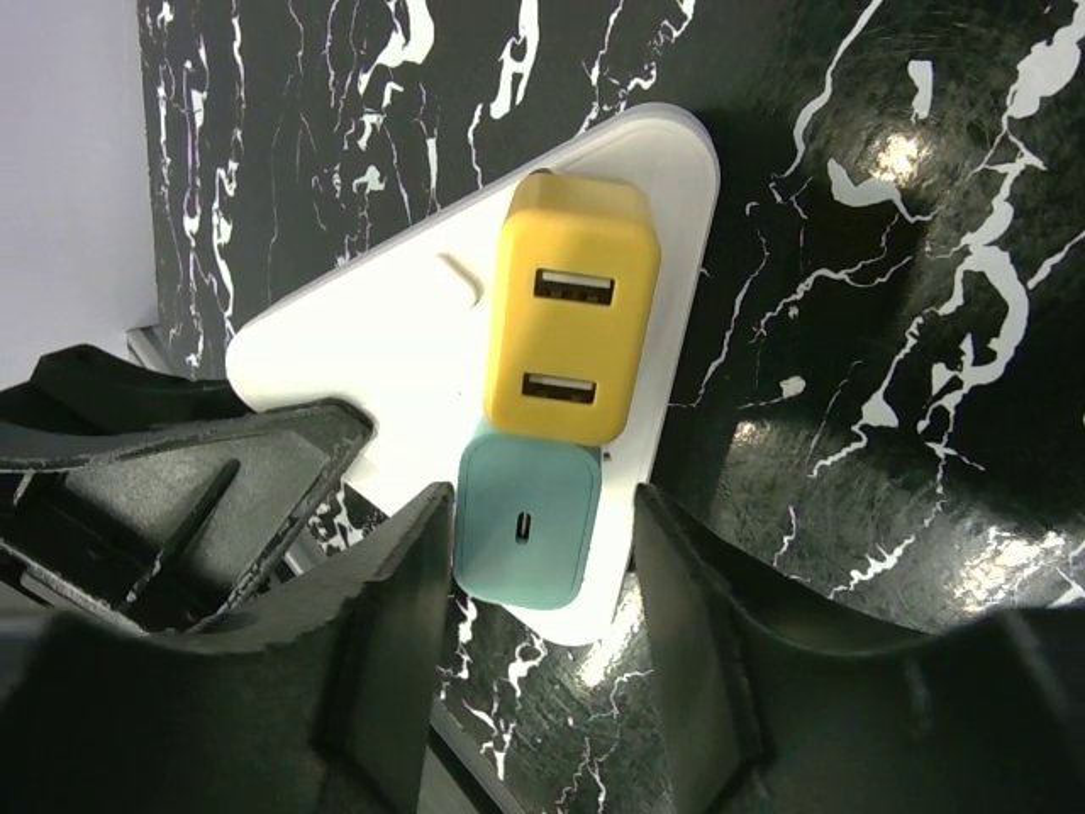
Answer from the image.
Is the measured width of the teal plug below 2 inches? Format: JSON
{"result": true}

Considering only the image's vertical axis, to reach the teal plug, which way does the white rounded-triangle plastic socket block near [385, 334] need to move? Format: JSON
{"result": "down"}

